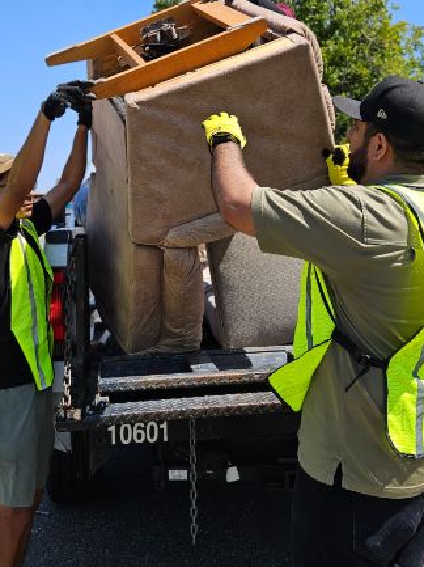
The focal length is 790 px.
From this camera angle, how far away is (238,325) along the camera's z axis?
11.9 feet

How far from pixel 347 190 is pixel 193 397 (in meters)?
1.38

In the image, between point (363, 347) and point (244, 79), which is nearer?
point (363, 347)

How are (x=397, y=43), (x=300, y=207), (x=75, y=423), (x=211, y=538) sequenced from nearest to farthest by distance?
1. (x=300, y=207)
2. (x=75, y=423)
3. (x=211, y=538)
4. (x=397, y=43)

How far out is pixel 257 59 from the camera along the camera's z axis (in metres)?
2.97

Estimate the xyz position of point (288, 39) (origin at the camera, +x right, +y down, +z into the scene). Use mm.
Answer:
(302, -960, 3043)

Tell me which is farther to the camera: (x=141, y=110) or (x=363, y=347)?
(x=141, y=110)

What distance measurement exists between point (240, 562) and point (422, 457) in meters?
2.18

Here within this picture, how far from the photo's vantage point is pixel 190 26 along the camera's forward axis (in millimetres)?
3663

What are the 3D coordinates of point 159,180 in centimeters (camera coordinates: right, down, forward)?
(-21, -41, 310)

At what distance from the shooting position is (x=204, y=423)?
3.11m

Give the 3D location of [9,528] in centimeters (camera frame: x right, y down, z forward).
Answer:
(-74, 88, 300)

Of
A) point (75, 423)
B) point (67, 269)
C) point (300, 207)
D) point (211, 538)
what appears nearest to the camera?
point (300, 207)

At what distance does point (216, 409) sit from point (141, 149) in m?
1.01

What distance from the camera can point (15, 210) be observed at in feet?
9.36

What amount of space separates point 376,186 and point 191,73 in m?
1.24

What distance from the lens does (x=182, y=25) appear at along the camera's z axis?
3.68 meters

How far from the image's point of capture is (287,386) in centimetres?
224

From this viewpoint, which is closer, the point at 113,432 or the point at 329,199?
the point at 329,199

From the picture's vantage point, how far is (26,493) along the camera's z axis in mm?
3011

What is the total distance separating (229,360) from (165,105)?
116 centimetres

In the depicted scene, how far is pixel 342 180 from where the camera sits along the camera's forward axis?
130 inches

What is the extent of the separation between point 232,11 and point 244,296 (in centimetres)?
127
